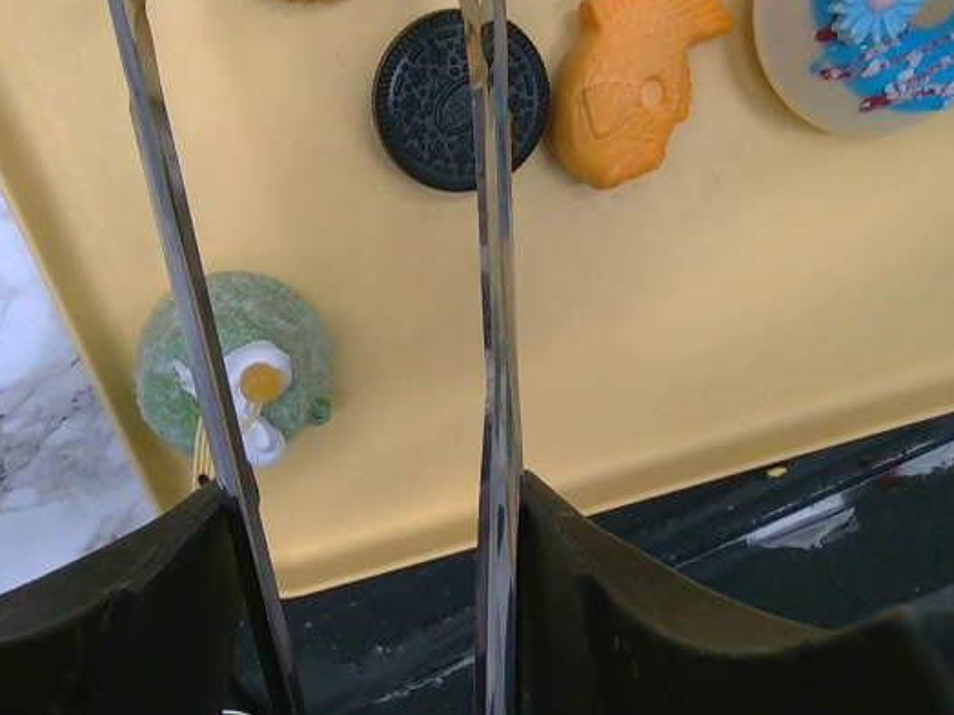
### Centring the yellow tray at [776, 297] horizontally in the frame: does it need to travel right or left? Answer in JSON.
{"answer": "left"}

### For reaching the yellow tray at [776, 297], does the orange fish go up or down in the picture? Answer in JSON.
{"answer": "down"}

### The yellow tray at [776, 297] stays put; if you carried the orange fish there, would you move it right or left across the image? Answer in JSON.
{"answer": "right"}

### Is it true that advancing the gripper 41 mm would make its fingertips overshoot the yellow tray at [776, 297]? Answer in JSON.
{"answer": false}

